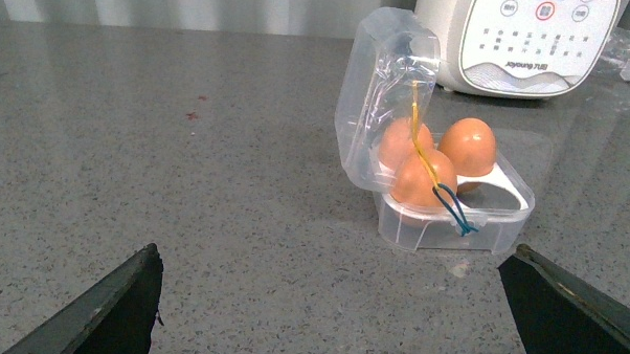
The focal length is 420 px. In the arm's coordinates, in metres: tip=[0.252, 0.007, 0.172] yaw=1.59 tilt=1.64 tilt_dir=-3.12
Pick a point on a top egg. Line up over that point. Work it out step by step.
Top egg: pixel (468, 144)
Going straight down, the gripper lands: below the image
Offset right in the image ≈ 0.116 m
Offset up in the image ≈ 0.192 m
Image right, in the arm's axes = (cos(yaw), sin(yaw)) = (cos(1.59), sin(1.59)) = (-0.019, 1.000)
Image up, in the arm's axes = (-sin(yaw), cos(yaw)) = (-1.000, -0.019)
Move = offset right × image right + offset up × image up = 0.116 × (-0.019, 1.000) + 0.192 × (-1.000, -0.019) = (-0.194, 0.112) m
Goal = tip + move = (0.252, 0.007) + (-0.194, 0.112) = (0.058, 0.119) m
Distance to move = √((-0.194)² + 0.112²) = 0.224 m
Lined up before moving (within 0.02 m)? 0.224 ≥ 0.02, so no
